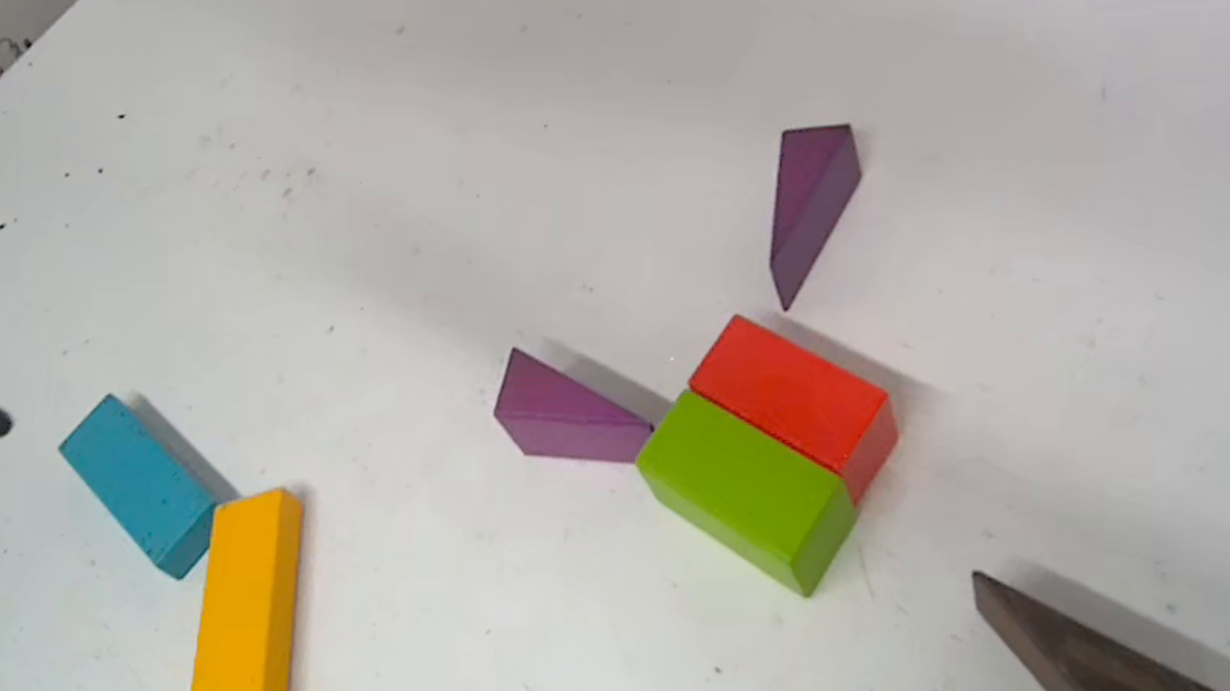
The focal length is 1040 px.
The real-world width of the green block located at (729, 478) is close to 3.3 cm.
